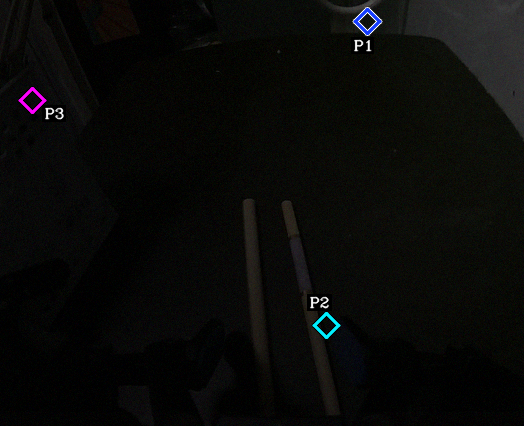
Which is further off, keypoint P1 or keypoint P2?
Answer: keypoint P1
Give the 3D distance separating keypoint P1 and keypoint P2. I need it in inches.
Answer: 26.9in
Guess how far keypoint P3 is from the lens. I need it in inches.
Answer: 6.0in
